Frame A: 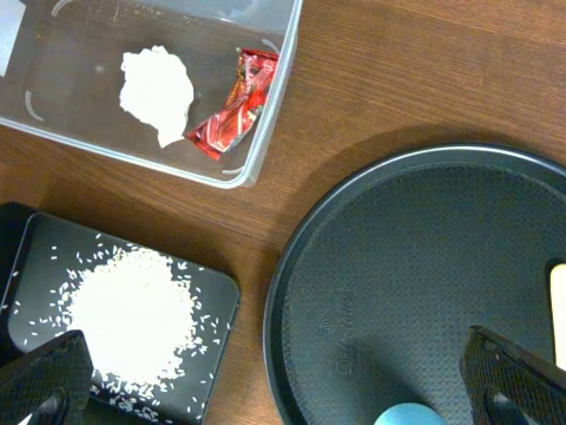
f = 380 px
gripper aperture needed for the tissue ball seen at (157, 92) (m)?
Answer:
0.075
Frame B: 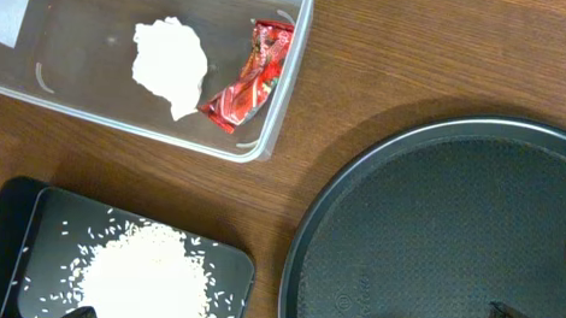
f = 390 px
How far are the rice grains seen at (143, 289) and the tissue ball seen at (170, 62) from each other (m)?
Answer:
0.231
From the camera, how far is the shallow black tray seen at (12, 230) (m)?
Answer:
0.407
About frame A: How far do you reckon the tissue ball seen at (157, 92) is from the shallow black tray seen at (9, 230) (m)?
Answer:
0.219
